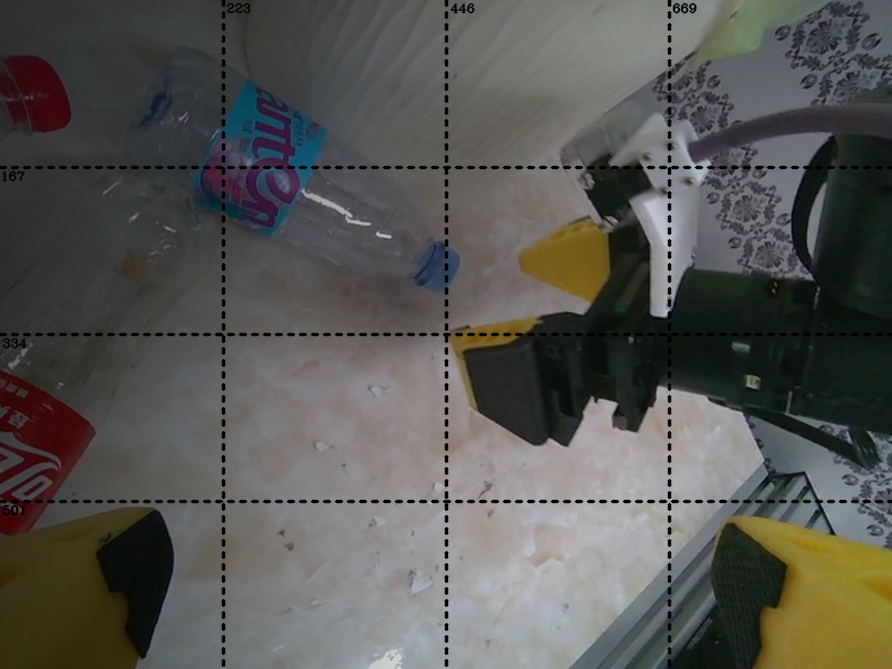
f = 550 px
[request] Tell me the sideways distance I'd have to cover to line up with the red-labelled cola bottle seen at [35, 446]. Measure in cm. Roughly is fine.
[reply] Best guess: 14 cm left.
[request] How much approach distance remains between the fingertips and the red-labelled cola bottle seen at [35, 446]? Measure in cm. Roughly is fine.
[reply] 8 cm along the approach axis.
